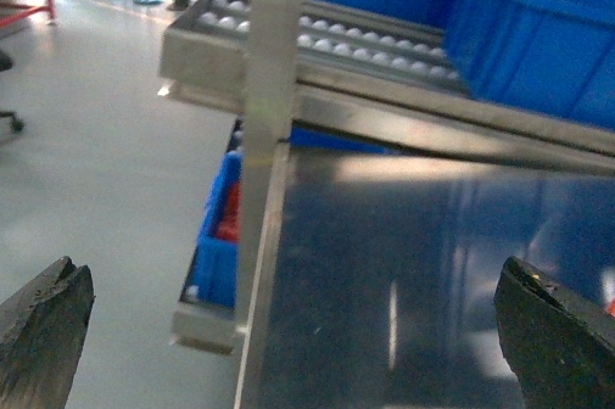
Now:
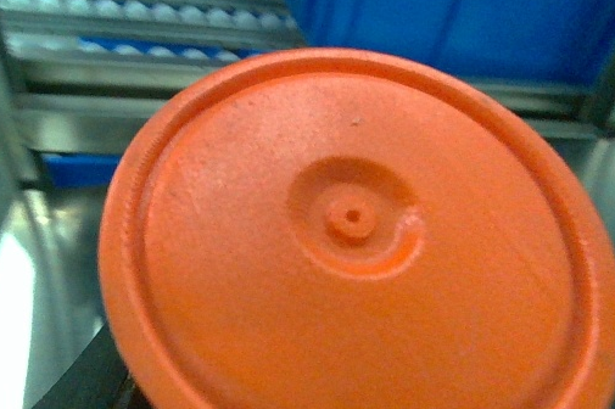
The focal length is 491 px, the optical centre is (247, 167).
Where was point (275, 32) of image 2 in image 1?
[442, 80]
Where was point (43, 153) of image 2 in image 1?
[294, 122]
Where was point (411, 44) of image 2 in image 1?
[553, 97]
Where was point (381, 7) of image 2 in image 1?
[536, 68]
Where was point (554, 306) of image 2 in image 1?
out of view
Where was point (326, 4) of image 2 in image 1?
[496, 60]
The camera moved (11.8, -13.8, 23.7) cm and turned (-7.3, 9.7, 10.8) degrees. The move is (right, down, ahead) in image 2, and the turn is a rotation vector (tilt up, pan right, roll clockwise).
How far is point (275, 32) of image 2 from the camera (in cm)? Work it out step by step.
In image 1: (442, 80)
Lens distortion: small
With the camera's turn undone = (442, 80) rotated by (7.3, -9.7, -10.8) degrees = (331, -8)
Disparity in x = 331 - 275 = 56 px
Pixels from centre = 331 - 247 = 84 px
Depth = (focal length · move right - pixels from centre · move ahead) / disparity = (491 · 11.8 - 84 · 23.7) / 56 = (5793.8 - 1990.8) / 56 = 3803 / 56 = 67.9 cm
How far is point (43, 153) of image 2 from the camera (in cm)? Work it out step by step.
In image 1: (294, 122)
Lens distortion: small
With the camera's turn undone = (294, 122) rotated by (7.3, -9.7, -10.8) degrees = (196, 58)
Disparity in x = 196 - 43 = 153 px
Pixels from centre = 196 - 247 = -51 px
Depth = (focal length · move right - pixels from centre · move ahead) / disparity = (491 · 11.8 - (-51) · 23.7) / 153 = (5793.8 - (-1208.7)) / 153 = 7002.5 / 153 = 45.8 cm
